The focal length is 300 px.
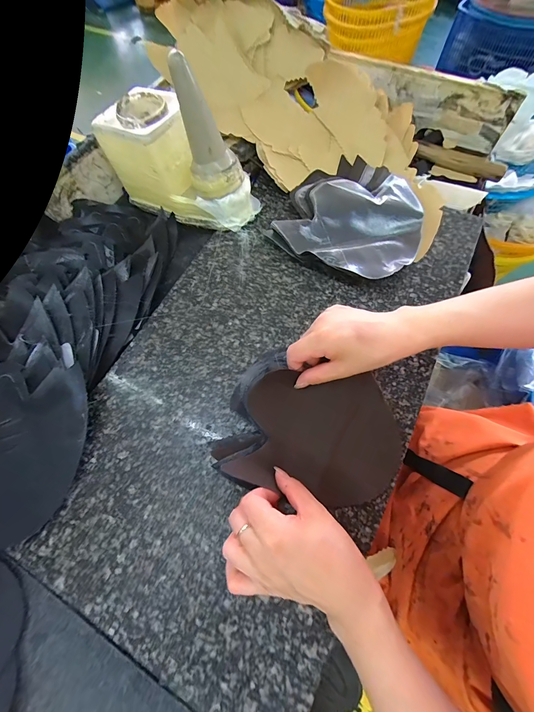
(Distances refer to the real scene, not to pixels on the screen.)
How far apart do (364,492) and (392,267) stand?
26.2cm

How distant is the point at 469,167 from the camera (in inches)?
18.92

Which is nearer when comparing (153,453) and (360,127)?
(153,453)

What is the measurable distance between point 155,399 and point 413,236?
1.252 feet

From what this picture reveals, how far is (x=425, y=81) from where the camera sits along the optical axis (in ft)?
1.553

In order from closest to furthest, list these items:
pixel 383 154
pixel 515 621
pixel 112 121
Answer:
pixel 515 621 < pixel 112 121 < pixel 383 154

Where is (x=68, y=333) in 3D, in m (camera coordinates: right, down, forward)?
(-0.235, -0.027, 0.356)

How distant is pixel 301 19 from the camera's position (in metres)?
0.426

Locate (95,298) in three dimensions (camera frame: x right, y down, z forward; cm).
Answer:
(-21.6, -7.2, 38.0)

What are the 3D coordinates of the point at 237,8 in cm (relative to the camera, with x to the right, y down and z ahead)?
(-4.4, -51.0, 44.1)

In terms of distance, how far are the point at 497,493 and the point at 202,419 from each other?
284 mm

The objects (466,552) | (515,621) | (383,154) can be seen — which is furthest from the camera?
(383,154)

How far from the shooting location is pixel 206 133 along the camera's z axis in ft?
1.182

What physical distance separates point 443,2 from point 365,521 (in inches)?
112.11

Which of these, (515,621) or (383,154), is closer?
(515,621)

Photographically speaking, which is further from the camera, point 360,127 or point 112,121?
point 360,127

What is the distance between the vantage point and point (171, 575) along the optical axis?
11.30 inches

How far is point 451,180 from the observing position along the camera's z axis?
1.597ft

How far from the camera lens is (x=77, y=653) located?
264 mm

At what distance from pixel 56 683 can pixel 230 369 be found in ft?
1.039

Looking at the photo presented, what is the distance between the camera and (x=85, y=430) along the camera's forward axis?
33.2 centimetres

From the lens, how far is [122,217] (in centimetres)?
46.9

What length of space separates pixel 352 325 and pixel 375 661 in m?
0.260
